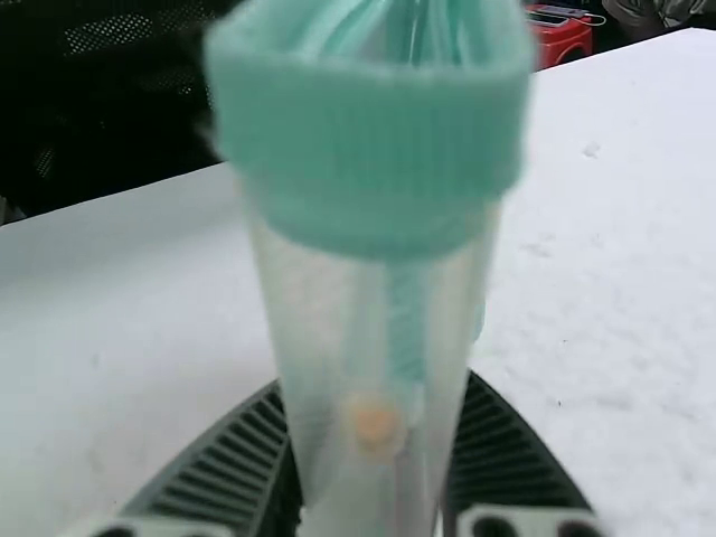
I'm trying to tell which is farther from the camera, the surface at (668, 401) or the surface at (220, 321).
the surface at (220, 321)
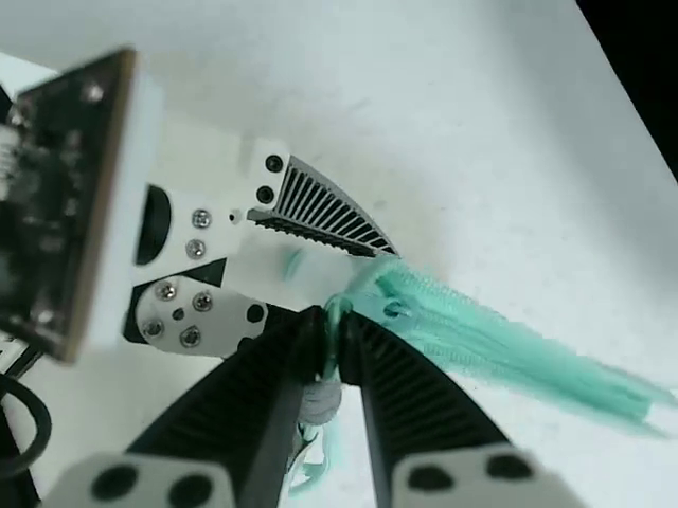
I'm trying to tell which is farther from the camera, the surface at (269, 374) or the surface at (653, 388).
the surface at (653, 388)
